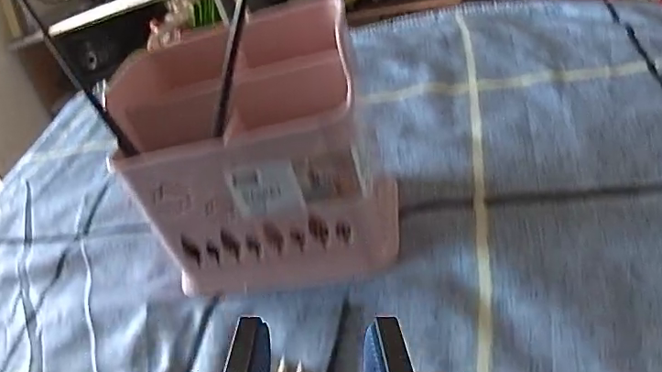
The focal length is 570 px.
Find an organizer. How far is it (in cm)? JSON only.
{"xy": [282, 202], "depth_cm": 31.5}
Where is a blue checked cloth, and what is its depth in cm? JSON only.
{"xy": [624, 276], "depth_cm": 26.9}
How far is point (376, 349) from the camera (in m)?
0.11
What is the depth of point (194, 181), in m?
0.31
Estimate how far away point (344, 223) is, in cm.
32.2
